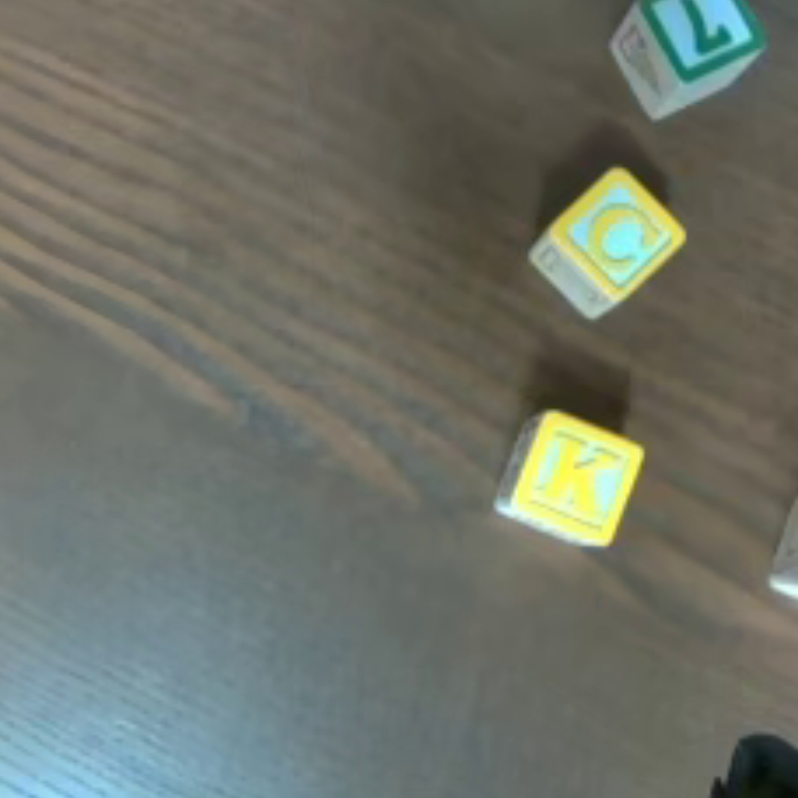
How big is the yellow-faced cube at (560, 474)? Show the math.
Physical span ≈ 3.4 cm
Edge pixels: (511, 455), (625, 501)
Apparent span = √((625 - 511)² + (501 - 455)²) = 123 px
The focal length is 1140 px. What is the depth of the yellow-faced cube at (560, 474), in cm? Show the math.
Distance = focal length × physical span / apparent span = 1140 × 3.4 / 123 = 31.5 cm
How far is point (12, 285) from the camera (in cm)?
35.5
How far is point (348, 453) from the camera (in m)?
0.35
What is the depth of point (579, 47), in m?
0.37
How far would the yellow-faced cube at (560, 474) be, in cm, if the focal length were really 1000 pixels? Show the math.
Distance = focal length × physical span / apparent span = 1000 × 3.4 / 123 = 27.6 cm
